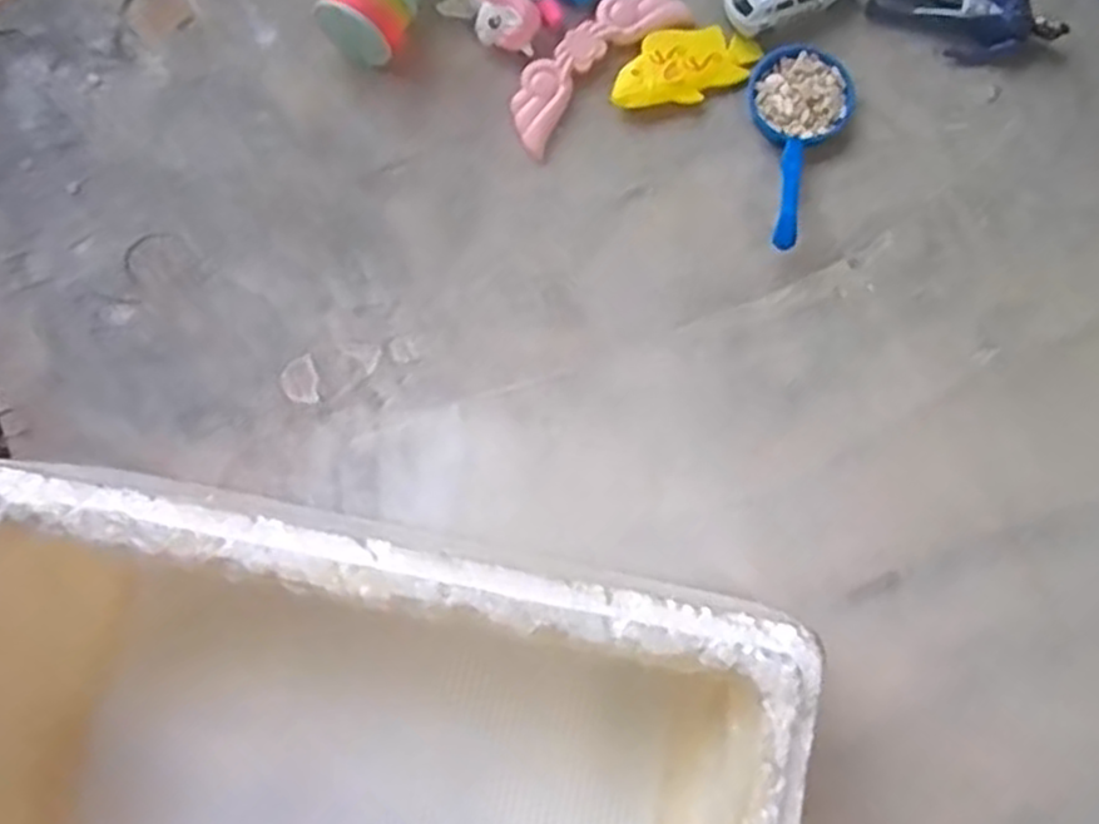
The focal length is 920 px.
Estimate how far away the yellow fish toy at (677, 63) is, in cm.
60.5
